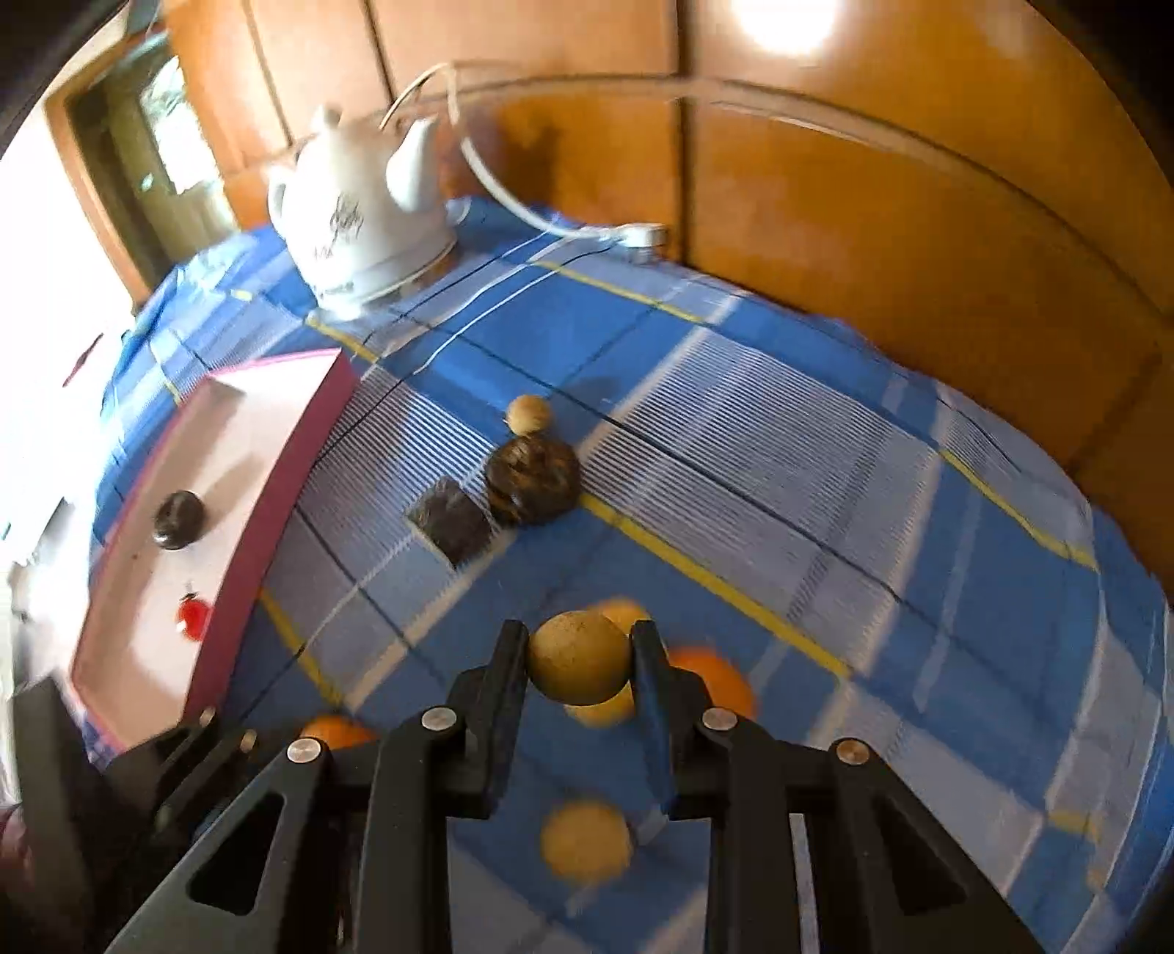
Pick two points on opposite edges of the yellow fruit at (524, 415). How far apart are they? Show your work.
True span ~ 2.3 cm
Edges: (506, 421), (550, 407)
Apparent span = sqrt((550 - 506)**2 + (421 - 407)**2) = 46 px
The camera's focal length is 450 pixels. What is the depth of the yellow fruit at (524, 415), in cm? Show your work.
Distance = focal length * true span / apparent span = 450 * 2.3 / 46 = 22.5 cm
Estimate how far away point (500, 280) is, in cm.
33.5
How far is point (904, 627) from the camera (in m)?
0.17
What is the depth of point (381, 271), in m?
0.31
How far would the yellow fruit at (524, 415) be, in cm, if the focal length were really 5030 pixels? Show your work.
Distance = focal length * true span / apparent span = 5030 * 2.3 / 46 = 251.5 cm
